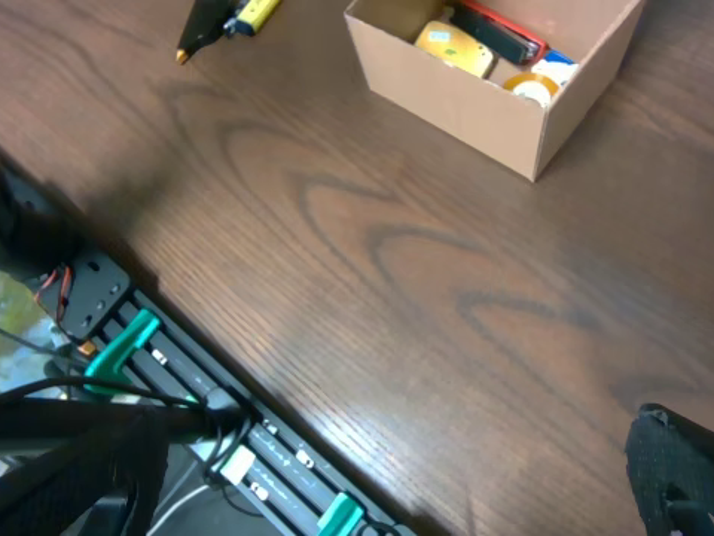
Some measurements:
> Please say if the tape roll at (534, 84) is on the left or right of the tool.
right
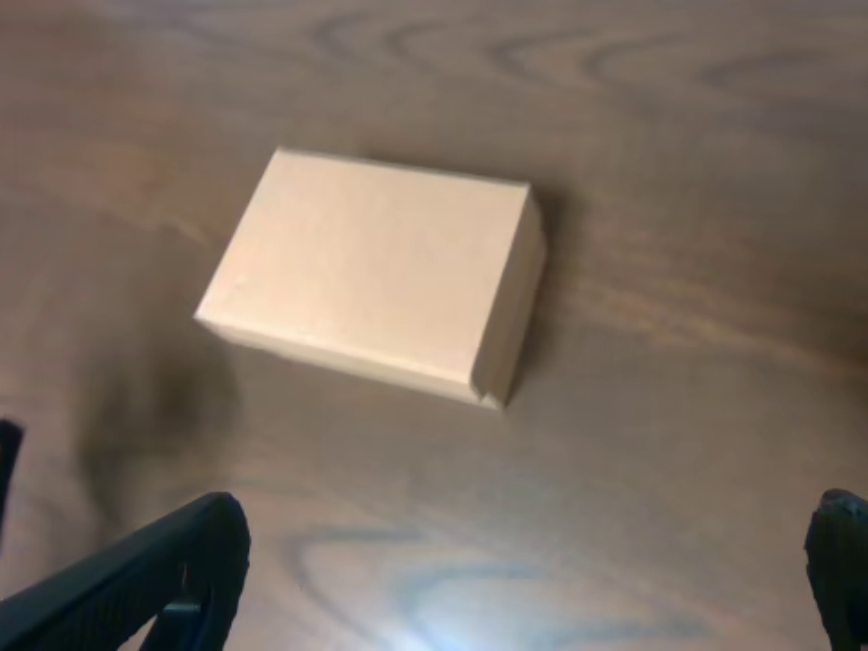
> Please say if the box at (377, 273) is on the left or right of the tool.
left
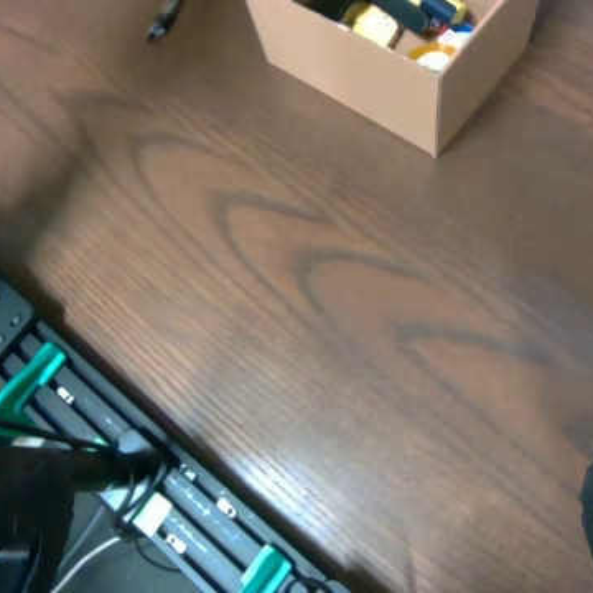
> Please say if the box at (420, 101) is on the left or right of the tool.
right
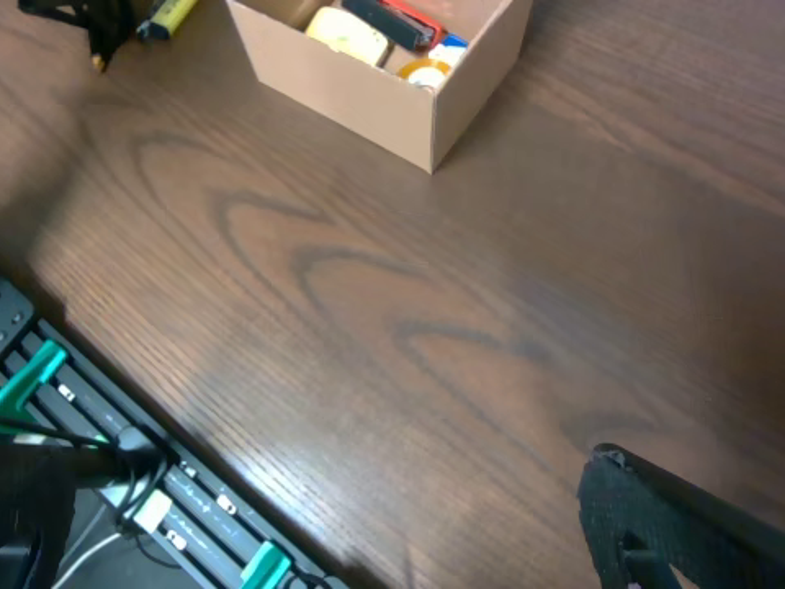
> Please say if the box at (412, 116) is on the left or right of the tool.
right
